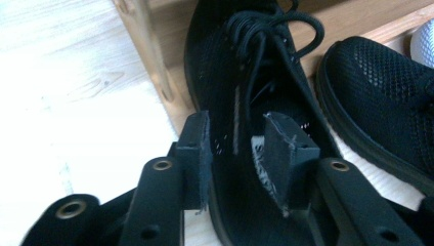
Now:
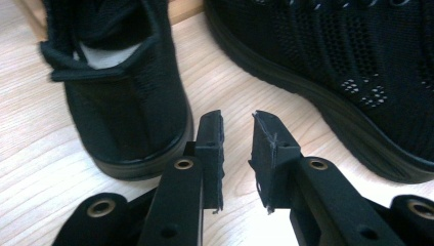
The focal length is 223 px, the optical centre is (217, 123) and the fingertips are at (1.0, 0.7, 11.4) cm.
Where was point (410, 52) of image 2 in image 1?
out of view
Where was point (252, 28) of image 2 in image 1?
[378, 120]
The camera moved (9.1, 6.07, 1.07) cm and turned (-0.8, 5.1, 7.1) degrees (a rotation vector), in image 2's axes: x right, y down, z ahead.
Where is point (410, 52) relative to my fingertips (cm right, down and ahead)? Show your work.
In image 1: out of view, so can't triangulate
Depth by eye ~ 13.3 cm
Right of the camera ~ 11.7 cm
Down from the camera ~ -4.3 cm
Offset = (right, down, depth) - fingertips = (11.7, -4.3, 13.3) - (1.0, 0.7, 11.4) = (10.7, -5.0, 1.9) cm
Between the fingers? no
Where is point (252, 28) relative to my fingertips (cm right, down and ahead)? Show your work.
In image 1: (378, 120)
Lens distortion: small
Corrected for the turn = (378, 120) rotated by (0.8, -5.1, -7.1) degrees = (348, 100)
Disparity in x = 348 - 252 = 96 px
Pixels from centre = 348 - 217 = 131 px
Depth = (focal length * move right - pixels from centre * move ahead) / disparity = (223 * 9.1 - 131 * 1.07) / 96 = (2029.3 - 140.17) / 96 = 1889.13 / 96 = 19.7 cm
Right of the camera = (x - centre x) * depth / focal length = (252 - 217) * 19.7 / 223 = 3.1 cm
Down from the camera = (y - centre y) * depth / focal length = (28 - 123) * 19.7 / 223 = -8.4 cm
Offset = (right, down, depth) - fingertips = (3.1, -8.4, 19.7) - (1.0, 0.7, 11.4) = (2.1, -9.1, 8.3) cm
Between the fingers? no
